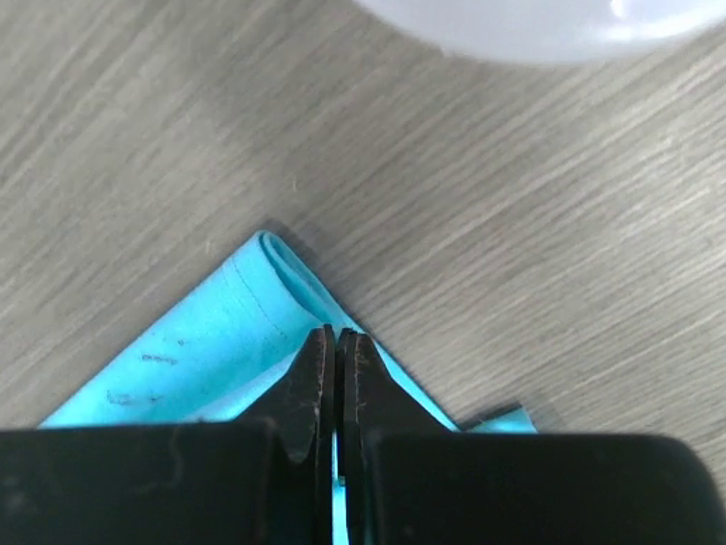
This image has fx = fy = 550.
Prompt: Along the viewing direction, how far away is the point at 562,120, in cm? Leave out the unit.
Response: 16.0

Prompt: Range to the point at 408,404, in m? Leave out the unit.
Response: 0.093

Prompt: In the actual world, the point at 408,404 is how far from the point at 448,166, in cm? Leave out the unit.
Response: 9.6

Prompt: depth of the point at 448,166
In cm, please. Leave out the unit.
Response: 16.9

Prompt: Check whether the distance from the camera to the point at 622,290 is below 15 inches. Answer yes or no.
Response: Yes.

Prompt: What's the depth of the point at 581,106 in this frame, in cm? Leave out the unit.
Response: 15.8

